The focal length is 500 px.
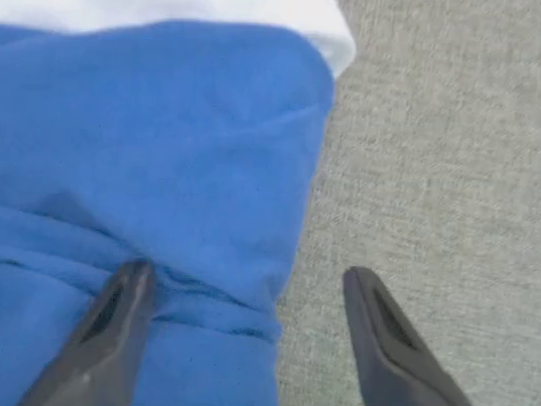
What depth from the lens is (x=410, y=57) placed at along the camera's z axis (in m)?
0.155

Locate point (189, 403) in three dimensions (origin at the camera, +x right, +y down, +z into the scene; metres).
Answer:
(-0.016, 0.041, 0.099)

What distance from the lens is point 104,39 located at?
0.106m

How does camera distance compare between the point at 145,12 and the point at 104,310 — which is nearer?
the point at 104,310

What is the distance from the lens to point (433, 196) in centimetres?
14.7

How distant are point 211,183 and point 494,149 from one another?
0.294 feet

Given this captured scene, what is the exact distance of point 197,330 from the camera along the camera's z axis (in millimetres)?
101

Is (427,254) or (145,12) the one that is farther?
(427,254)

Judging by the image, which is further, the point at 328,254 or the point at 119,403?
the point at 328,254

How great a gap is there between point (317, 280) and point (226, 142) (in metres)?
0.055

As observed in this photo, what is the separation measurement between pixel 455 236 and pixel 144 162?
0.091 meters

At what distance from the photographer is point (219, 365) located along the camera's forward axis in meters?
0.101

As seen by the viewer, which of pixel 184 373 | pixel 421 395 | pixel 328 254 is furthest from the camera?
pixel 328 254

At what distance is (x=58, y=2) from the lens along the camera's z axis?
11.1 centimetres

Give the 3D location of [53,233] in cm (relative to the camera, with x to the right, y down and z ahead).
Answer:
(-4.6, 0.6, 10.2)

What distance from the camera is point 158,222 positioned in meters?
0.101

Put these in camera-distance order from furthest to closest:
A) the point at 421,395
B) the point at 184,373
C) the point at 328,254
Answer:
the point at 328,254
the point at 184,373
the point at 421,395

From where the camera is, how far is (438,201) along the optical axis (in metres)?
0.147

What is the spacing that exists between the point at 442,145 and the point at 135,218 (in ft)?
0.307

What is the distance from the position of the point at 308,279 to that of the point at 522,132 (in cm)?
7.5

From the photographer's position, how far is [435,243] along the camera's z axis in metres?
0.145

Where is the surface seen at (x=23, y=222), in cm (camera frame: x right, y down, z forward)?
(-5.2, 0.4, 10.1)

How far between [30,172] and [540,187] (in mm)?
135
